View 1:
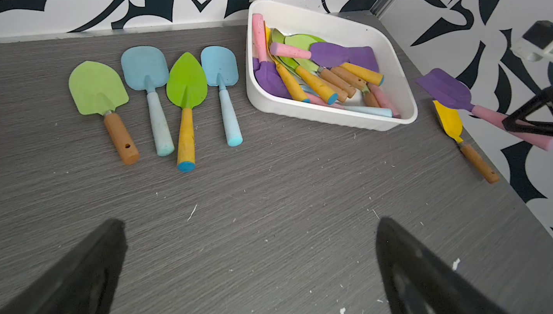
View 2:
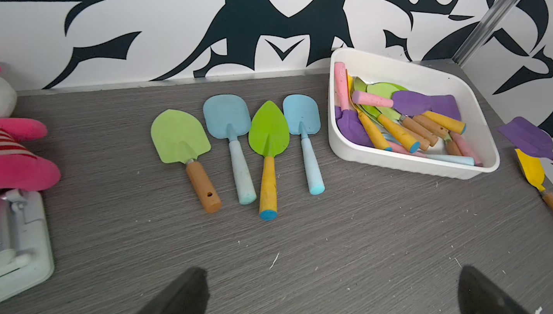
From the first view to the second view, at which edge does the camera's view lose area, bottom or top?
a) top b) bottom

b

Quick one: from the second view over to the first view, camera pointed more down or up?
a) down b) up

a

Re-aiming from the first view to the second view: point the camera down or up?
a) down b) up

b

